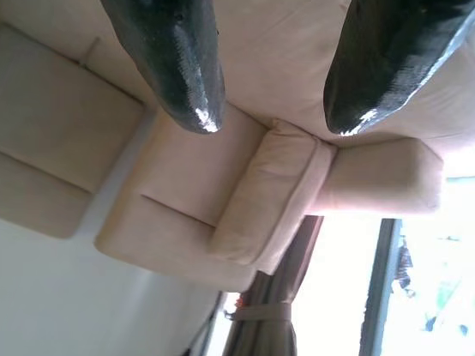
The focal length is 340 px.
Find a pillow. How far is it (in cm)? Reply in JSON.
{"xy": [251, 238], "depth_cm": 110.6}
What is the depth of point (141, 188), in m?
1.04
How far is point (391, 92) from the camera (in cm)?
7.1
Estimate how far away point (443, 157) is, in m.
1.04
